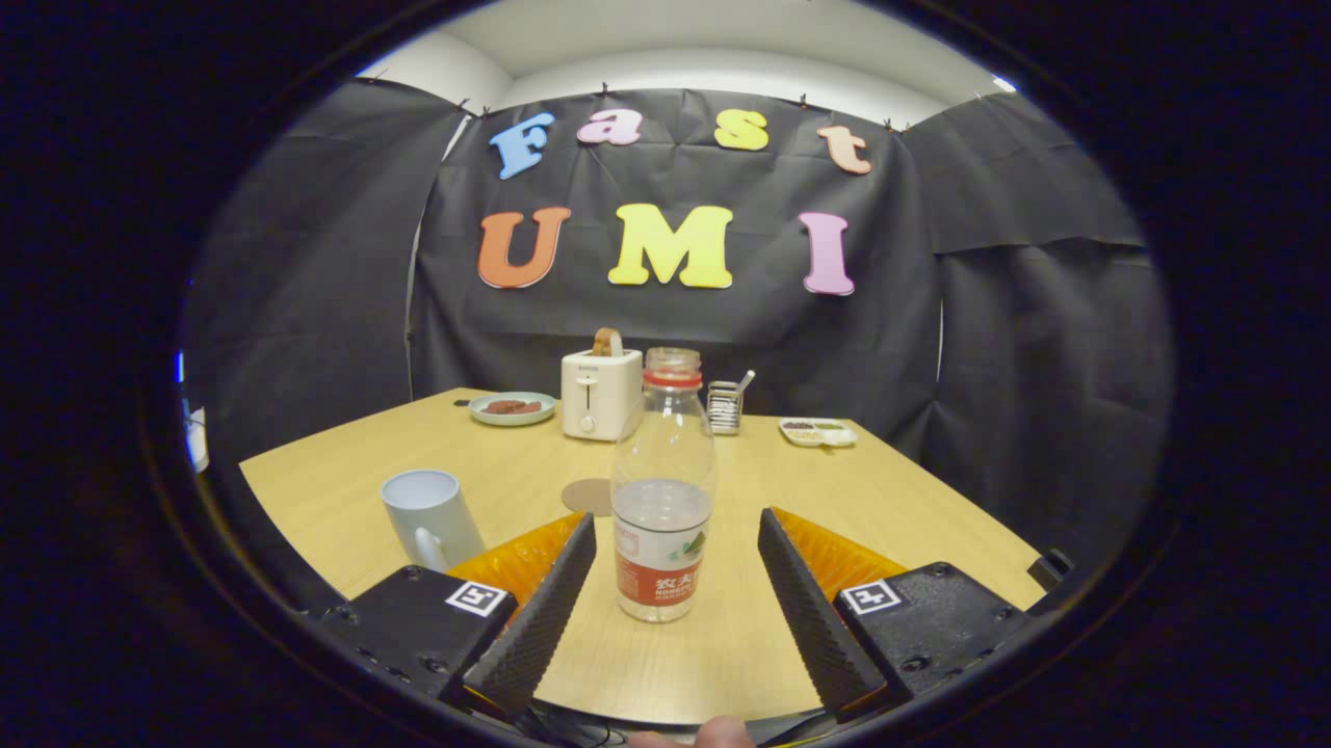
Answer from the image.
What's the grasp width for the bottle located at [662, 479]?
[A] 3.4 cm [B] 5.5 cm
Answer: [B] 5.5 cm
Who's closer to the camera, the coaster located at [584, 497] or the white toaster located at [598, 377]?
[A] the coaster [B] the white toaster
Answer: [A] the coaster
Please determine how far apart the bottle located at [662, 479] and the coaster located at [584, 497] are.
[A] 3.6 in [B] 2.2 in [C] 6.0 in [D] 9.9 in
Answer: [D] 9.9 in
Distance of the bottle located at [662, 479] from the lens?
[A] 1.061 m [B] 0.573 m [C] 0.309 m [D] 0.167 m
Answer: [D] 0.167 m
